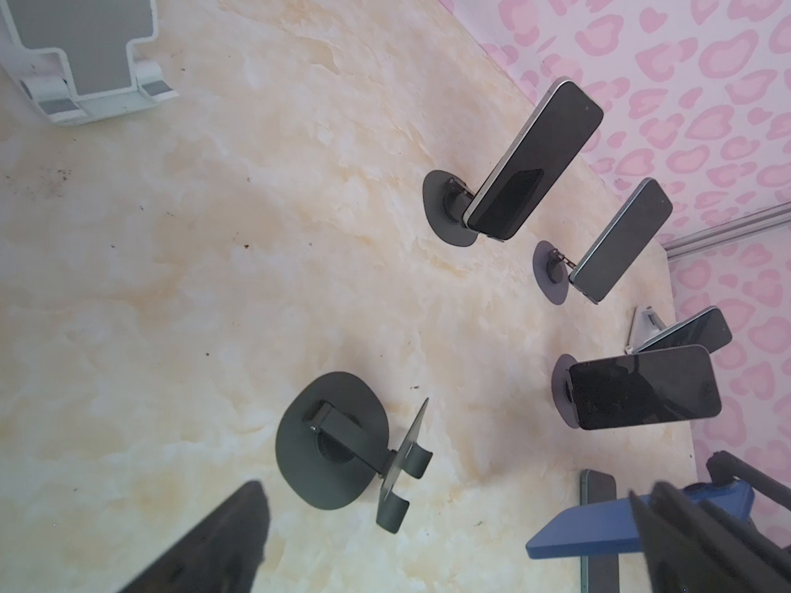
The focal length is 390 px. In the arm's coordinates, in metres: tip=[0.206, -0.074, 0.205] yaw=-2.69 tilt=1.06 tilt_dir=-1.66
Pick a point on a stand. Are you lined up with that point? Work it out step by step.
Stand: pixel (333, 440)
Spot straight below the gripper: (217, 474)
Error right in the picture ≈ 0.066 m
Error up in the picture ≈ 0.018 m
Picture right, in the arm's axes = (cos(yaw), sin(yaw)) = (cos(-2.69), sin(-2.69)) = (-0.900, -0.436)
Picture up, in the arm's axes = (-sin(yaw), cos(yaw)) = (0.436, -0.900)
Move = error right · picture right + error up · picture up = 0.066 · (-0.900, -0.436) + 0.018 · (0.436, -0.900) = (-0.052, -0.045) m
Goal = tip + move = (0.206, -0.074) + (-0.052, -0.045) = (0.154, -0.119) m
Distance to move = √((-0.052)² + (-0.045)²) = 0.069 m
Lined up (within 0.02 m)? 0.069 ≥ 0.02, so no
